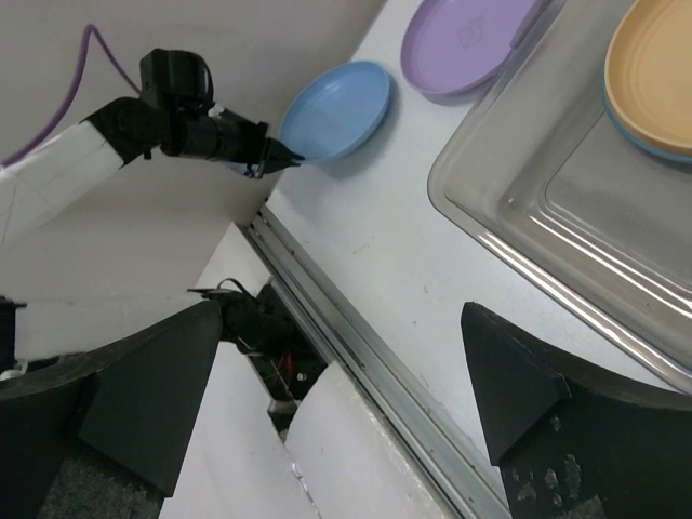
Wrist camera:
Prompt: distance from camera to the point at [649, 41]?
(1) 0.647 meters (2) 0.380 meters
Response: (2) 0.380 meters

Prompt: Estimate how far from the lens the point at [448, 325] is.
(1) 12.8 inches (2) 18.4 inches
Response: (2) 18.4 inches

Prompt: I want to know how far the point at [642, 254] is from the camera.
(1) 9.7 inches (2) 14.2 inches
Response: (2) 14.2 inches

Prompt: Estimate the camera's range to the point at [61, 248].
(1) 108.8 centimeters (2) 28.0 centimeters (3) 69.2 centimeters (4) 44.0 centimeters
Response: (3) 69.2 centimeters

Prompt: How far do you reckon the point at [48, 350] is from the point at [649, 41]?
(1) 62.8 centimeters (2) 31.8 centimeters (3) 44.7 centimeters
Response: (1) 62.8 centimeters

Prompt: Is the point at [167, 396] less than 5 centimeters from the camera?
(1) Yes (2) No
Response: (2) No

